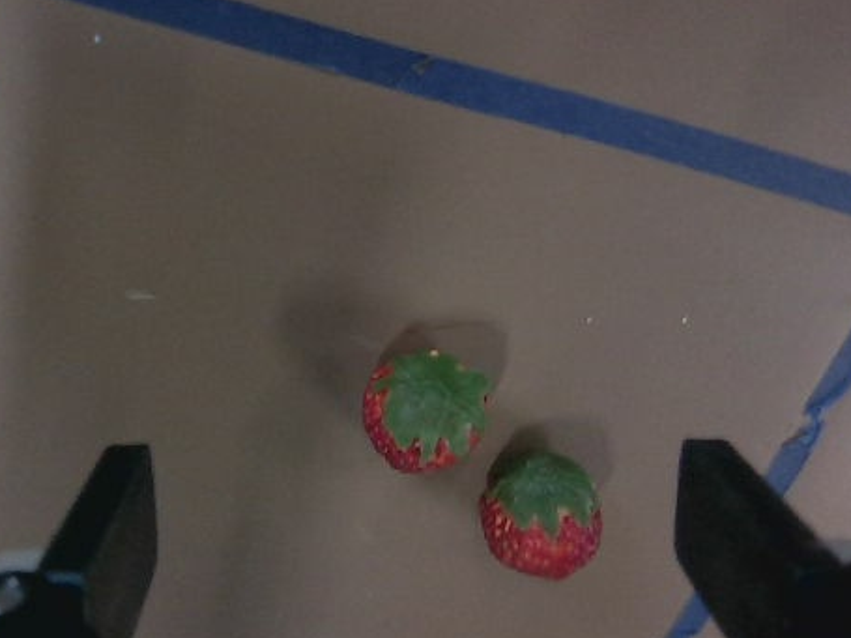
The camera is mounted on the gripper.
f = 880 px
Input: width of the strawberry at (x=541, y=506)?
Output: 3.0cm
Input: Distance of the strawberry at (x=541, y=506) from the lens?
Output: 22.4cm
